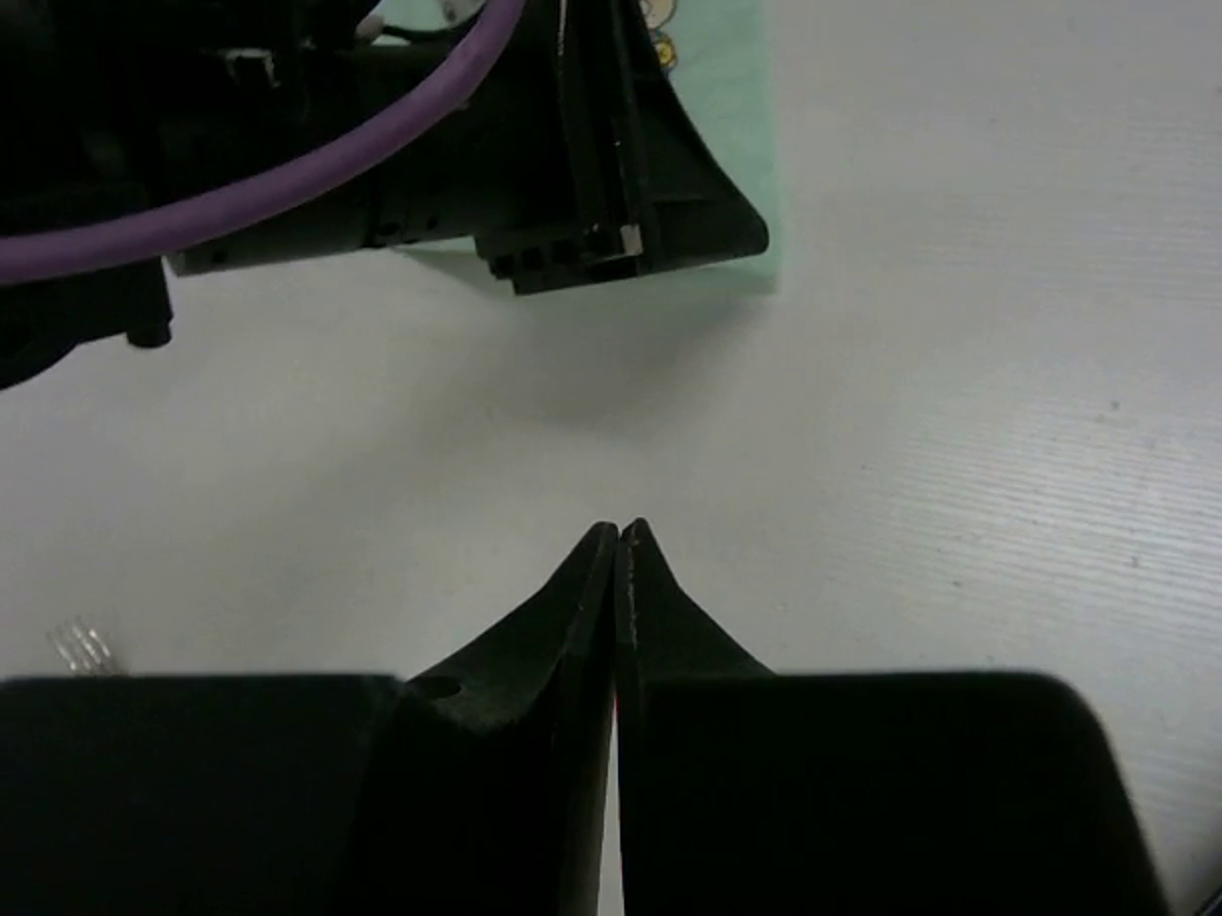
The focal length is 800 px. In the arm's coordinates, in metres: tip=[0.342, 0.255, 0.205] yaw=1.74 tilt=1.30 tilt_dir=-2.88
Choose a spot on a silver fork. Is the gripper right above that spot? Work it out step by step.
Silver fork: pixel (83, 649)
Spot straight below the gripper: (780, 662)
Gap right in the image ≈ -0.355 m
Gap up in the image ≈ 0.022 m
Image right, in the arm's axes = (cos(yaw), sin(yaw)) = (cos(1.74), sin(1.74)) = (-0.168, 0.986)
Image up, in the arm's axes = (-sin(yaw), cos(yaw)) = (-0.986, -0.168)
Move = gap right · image right + gap up · image up = -0.355 · (-0.168, 0.986) + 0.022 · (-0.986, -0.168) = (0.038, -0.354) m
Target = tip + move = (0.342, 0.255) + (0.038, -0.354) = (0.380, -0.099) m
Distance to move = √(0.038² + (-0.354)²) = 0.356 m
Lined up (within 0.02 m)? 0.356 ≥ 0.02, so no
